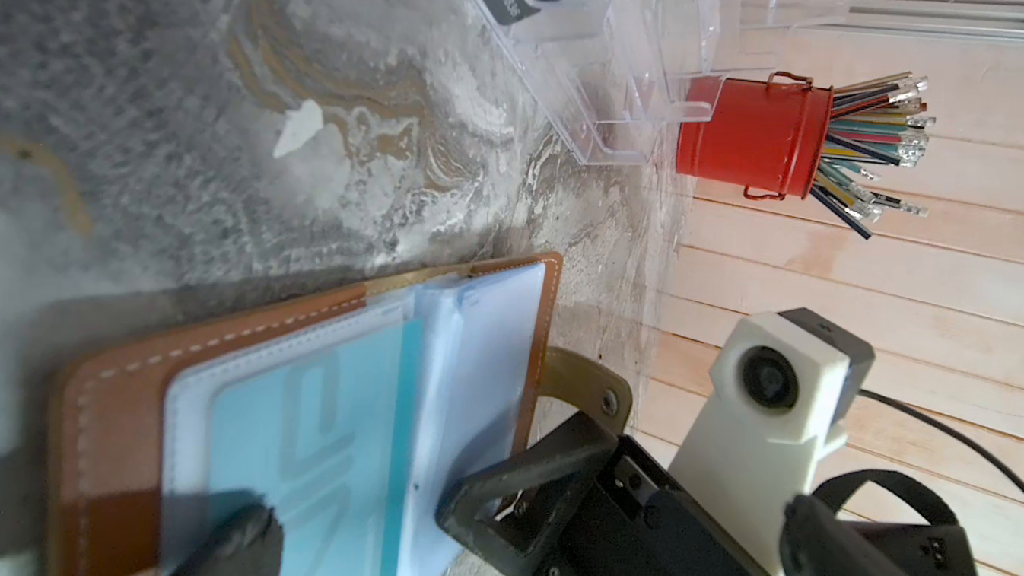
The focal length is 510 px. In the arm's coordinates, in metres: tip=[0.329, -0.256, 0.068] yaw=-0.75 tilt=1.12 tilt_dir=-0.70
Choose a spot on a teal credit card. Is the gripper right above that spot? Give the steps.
Teal credit card: at (317, 451)
Spot straight below the gripper: (333, 445)
Error right in the picture ≈ -0.003 m
Error up in the picture ≈ 0.002 m
Picture right, in the arm's axes = (cos(yaw), sin(yaw)) = (cos(-0.75), sin(-0.75)) = (0.732, -0.682)
Picture up, in the arm's axes = (-sin(yaw), cos(yaw)) = (0.682, 0.732)
Move = error right × picture right + error up × picture up = -0.003 × (0.732, -0.682) + 0.002 × (0.682, 0.732) = (-0.001, 0.004) m
Goal = tip + move = (0.329, -0.256) + (-0.001, 0.004) = (0.328, -0.252) m
Length of the move = √((-0.001)² + 0.004²) = 0.004 m
Lined up (within 0.02 m)? 0.004 < 0.02, so yes
